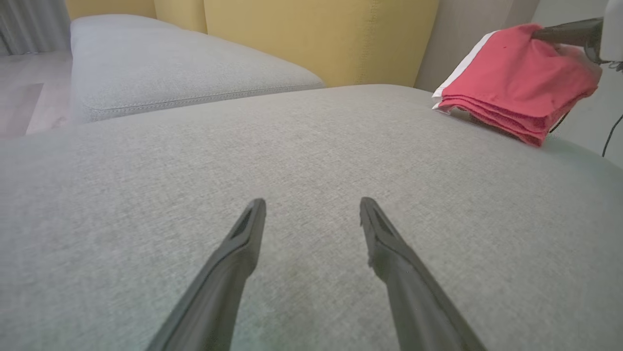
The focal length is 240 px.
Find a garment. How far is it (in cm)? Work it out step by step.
Position in the image: (518, 83)
Edges: (472, 50), (554, 123)
Apparent size = √((554 − 472)² + (123 − 50)²) = 110 px
Physical size ≈ 14.6 cm
Distance = focal length × physical size ÷ apparent size = 240 × 14.6 ÷ 110 = 31.9 cm
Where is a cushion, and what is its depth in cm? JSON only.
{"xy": [128, 189], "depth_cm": 14.0}
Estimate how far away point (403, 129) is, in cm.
26.2
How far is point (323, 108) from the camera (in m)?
0.293
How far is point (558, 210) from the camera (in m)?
0.187
